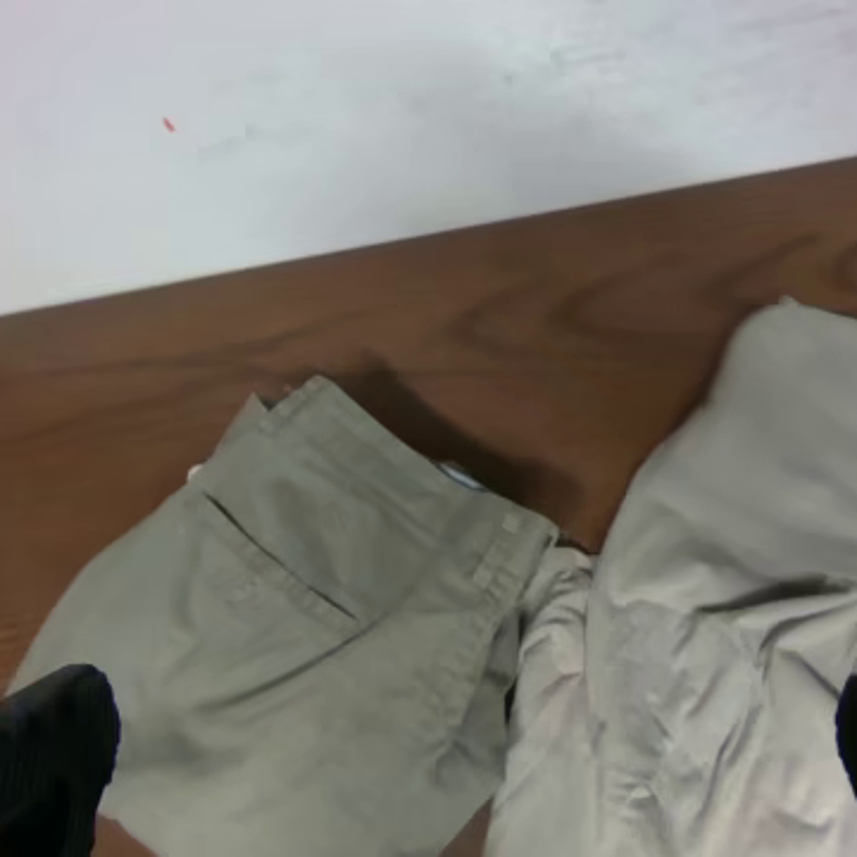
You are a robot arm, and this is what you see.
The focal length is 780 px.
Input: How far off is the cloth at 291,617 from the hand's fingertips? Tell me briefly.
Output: Distance from the fingertips to the cloth at 291,617: 354 mm.
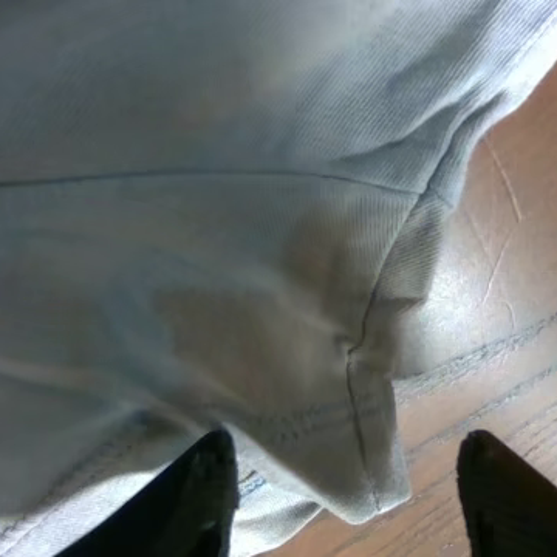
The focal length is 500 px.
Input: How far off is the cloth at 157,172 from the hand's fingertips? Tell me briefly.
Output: Distance from the fingertips to the cloth at 157,172: 60 mm.
